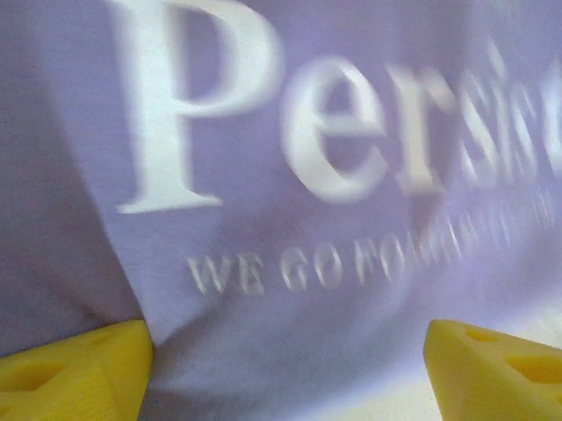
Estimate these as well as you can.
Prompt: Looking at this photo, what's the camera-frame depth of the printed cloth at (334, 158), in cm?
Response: 10.4

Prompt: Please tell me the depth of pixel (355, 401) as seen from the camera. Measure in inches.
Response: 4.8

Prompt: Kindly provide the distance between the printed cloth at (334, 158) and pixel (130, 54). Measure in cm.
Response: 6.0

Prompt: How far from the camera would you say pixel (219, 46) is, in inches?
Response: 3.3

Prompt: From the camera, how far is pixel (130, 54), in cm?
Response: 7.5

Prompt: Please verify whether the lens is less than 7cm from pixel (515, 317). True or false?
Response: false

